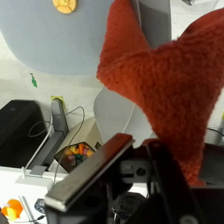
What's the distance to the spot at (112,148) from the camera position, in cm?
That's 12.2 centimetres.

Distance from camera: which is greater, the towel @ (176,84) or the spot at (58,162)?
The spot at (58,162) is the more distant one.

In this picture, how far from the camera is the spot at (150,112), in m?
About 0.141 metres.

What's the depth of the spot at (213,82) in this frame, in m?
The camera is 0.132 metres from the spot at (213,82).

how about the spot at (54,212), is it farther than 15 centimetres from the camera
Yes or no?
No

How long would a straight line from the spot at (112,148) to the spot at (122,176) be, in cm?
About 1.6 centimetres apart.

